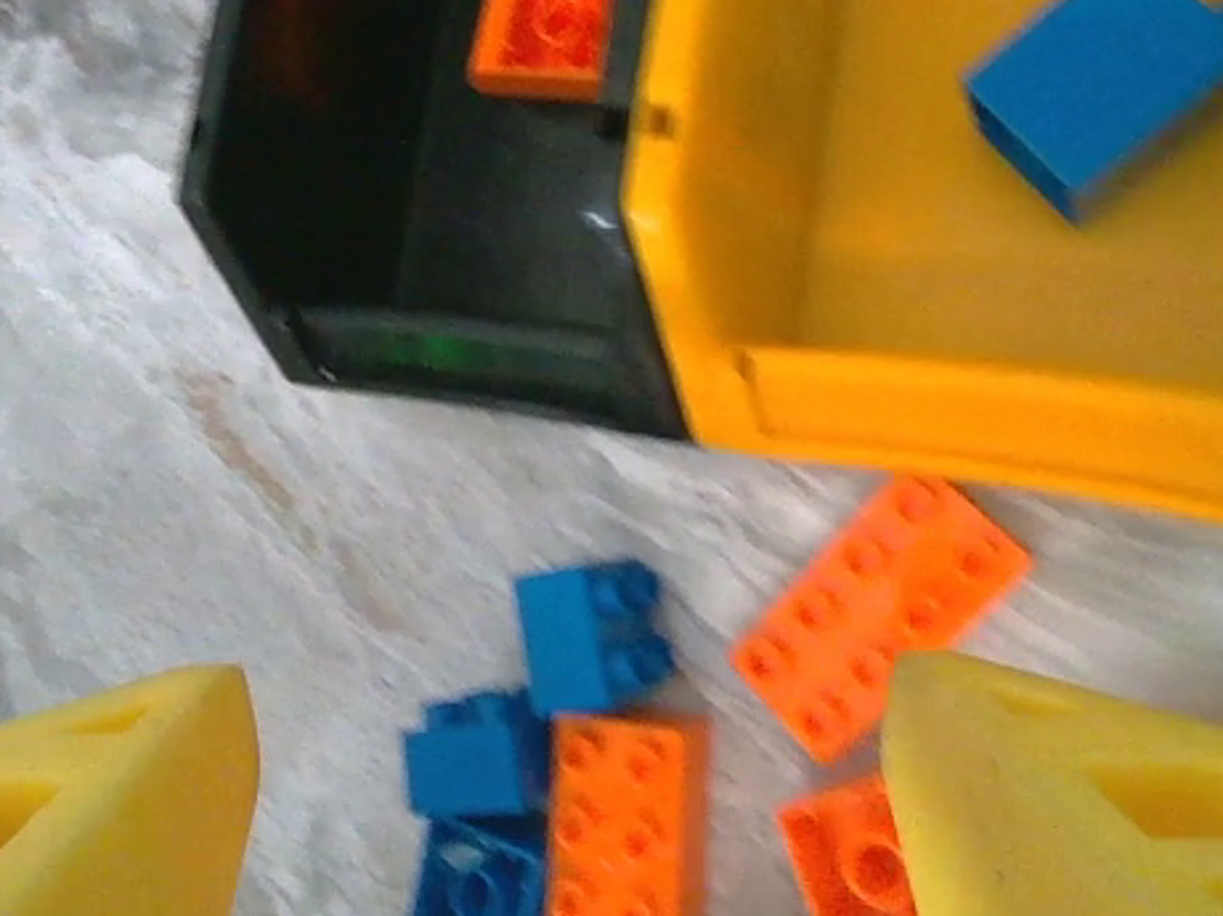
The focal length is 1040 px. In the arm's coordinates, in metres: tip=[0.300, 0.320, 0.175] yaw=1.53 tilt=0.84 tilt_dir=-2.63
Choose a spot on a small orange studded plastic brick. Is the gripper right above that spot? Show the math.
Small orange studded plastic brick: pixel (916, 566)
Where the gripper would land: (917, 626)
Gap right in the picture ≈ 0.001 m
Gap up in the picture ≈ 0.012 m
Picture right, in the arm's axes = (cos(yaw), sin(yaw)) = (cos(1.53), sin(1.53)) = (0.041, 0.999)
Picture up, in the arm's axes = (-sin(yaw), cos(yaw)) = (-0.999, 0.041)
Move = gap right × picture right + gap up × picture up = 0.001 × (0.041, 0.999) + 0.012 × (-0.999, 0.041) = (-0.012, 0.001) m
Goal = tip + move = (0.300, 0.320) + (-0.012, 0.001) = (0.288, 0.321) m
Distance to move = √((-0.012)² + 0.001²) = 0.012 m
Lined up (within 0.02 m)? 0.012 < 0.02, so yes
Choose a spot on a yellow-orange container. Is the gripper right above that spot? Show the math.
Yellow-orange container: pixel (868, 296)
Where the gripper would land: (917, 626)
Gap right in the picture ≈ -0.006 m
Gap up in the picture ≈ 0.073 m
Picture right, in the arm's axes = (cos(yaw), sin(yaw)) = (cos(1.53), sin(1.53)) = (0.041, 0.999)
Picture up, in the arm's axes = (-sin(yaw), cos(yaw)) = (-0.999, 0.041)
Move = gap right × picture right + gap up × picture up = -0.006 × (0.041, 0.999) + 0.073 × (-0.999, 0.041) = (-0.073, -0.003) m
Goal = tip + move = (0.300, 0.320) + (-0.073, -0.003) = (0.227, 0.317) m
Distance to move = √((-0.073)² + (-0.003)²) = 0.073 m
Lined up (within 0.02 m)? 0.073 ≥ 0.02, so no
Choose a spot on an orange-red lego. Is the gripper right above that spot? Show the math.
Orange-red lego: pixel (539, 43)
Where the gripper would land: (917, 626)
Gap right in the picture ≈ -0.083 m
Gap up in the picture ≈ 0.151 m
Picture right, in the arm's axes = (cos(yaw), sin(yaw)) = (cos(1.53), sin(1.53)) = (0.041, 0.999)
Picture up, in the arm's axes = (-sin(yaw), cos(yaw)) = (-0.999, 0.041)
Move = gap right × picture right + gap up × picture up = -0.083 × (0.041, 0.999) + 0.151 × (-0.999, 0.041) = (-0.154, -0.077) m
Goal = tip + move = (0.300, 0.320) + (-0.154, -0.077) = (0.146, 0.243) m
Distance to move = √((-0.154)² + (-0.077)²) = 0.172 m
Lined up (within 0.02 m)? 0.172 ≥ 0.02, so no
